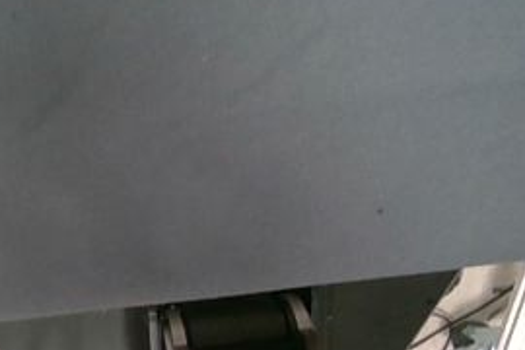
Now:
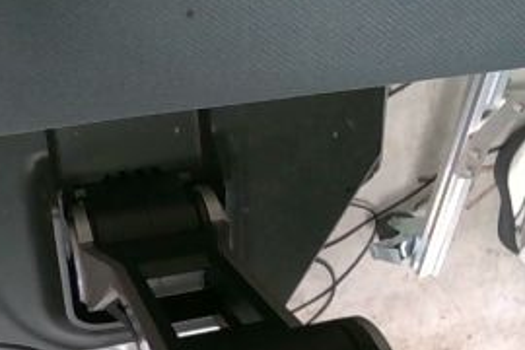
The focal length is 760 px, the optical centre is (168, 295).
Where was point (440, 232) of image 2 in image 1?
[516, 343]
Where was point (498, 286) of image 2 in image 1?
out of view
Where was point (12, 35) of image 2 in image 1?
[246, 228]
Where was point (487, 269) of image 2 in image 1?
out of view
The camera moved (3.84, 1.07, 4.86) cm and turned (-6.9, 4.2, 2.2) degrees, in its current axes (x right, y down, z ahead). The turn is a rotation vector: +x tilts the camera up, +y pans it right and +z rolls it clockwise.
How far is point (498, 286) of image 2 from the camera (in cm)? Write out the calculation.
Match in image 1: out of view, so can't triangulate
Depth ≈ 157.3 cm
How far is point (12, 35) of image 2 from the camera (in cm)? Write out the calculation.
Match in image 1: (246, 228)
Lens distortion: small
Without the rotation = (246, 228) rotated by (6.9, -4.2, -2.2) degrees = (186, 133)
Shift in x = 186 - 12 = 174 px
Pixels from centre = 186 - 168 = 18 px
Depth = (focal length · move right - pixels from centre · move ahead) / shift = (760 · 3.84 - 18 · 4.86) / 174 = (2918.4 - 87.48) / 174 = 2830.92 / 174 = 16.3 cm
